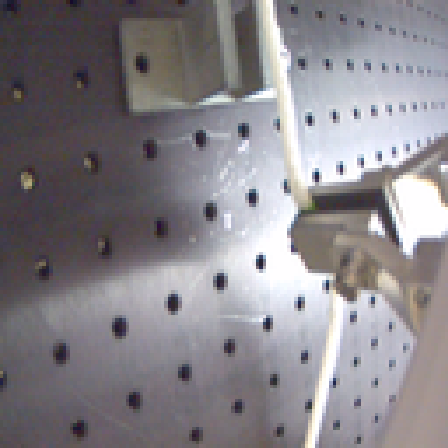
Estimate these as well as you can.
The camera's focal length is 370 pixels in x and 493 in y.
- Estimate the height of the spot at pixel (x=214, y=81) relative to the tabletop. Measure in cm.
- ~2.2 cm
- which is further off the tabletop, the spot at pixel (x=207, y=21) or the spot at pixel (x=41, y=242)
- the spot at pixel (x=207, y=21)
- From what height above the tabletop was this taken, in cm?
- ~13.3 cm
